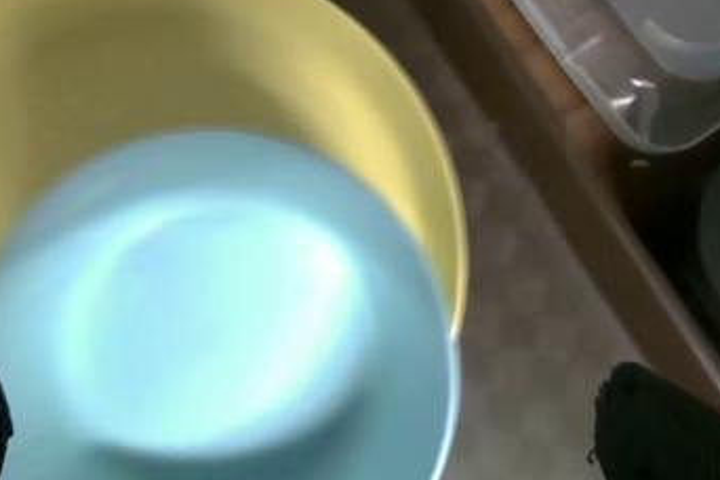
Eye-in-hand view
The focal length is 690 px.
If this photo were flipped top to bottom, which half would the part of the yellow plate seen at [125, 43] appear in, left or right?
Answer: left
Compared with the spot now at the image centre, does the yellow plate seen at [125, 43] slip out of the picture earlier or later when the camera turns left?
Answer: later
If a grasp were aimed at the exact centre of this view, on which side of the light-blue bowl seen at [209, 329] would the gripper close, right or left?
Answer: right
